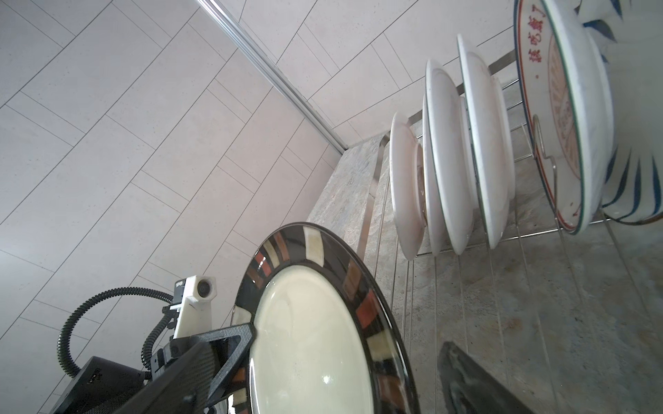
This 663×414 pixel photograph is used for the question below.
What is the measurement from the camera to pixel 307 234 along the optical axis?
0.589 ft

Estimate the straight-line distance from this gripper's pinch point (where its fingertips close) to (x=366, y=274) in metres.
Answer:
0.05

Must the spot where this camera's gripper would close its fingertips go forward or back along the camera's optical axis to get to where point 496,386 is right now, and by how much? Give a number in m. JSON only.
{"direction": "back", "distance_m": 0.027}

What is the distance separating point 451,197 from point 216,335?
0.870 feet

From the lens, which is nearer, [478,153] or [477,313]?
[478,153]

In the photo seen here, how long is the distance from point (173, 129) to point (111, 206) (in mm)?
233

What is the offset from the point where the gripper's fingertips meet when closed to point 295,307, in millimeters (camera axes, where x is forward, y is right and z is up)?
(109, -20, -19)

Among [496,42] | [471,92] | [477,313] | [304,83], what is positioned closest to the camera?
[471,92]

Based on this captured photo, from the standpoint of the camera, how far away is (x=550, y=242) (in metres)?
0.25

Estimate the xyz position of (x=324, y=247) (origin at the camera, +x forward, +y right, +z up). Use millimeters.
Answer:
(161, 4, -16)

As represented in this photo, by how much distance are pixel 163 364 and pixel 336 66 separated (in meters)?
0.67

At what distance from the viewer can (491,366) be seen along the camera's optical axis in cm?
23.0

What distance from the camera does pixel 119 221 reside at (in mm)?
570

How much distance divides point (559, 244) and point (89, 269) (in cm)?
84.9

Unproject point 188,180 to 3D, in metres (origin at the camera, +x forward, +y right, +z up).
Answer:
(0.639, -0.360, 0.109)

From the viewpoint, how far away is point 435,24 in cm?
43.1

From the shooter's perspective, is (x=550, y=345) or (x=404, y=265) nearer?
(x=550, y=345)

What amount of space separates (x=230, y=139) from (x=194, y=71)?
0.599 ft

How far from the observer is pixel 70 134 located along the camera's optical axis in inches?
20.74

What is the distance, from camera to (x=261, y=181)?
737mm

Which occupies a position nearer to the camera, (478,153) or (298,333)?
(478,153)

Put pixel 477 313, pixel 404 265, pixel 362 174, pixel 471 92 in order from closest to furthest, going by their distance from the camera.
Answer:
pixel 471 92 → pixel 477 313 → pixel 404 265 → pixel 362 174

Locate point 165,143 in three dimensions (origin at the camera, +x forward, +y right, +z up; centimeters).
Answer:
(61.2, -40.5, 19.8)

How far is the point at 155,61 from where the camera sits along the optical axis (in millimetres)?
598

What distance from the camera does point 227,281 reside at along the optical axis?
2.272 ft

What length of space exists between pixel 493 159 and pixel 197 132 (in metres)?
0.69

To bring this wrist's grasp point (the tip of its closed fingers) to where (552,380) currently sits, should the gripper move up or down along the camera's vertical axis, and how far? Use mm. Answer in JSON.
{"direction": "down", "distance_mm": 74}
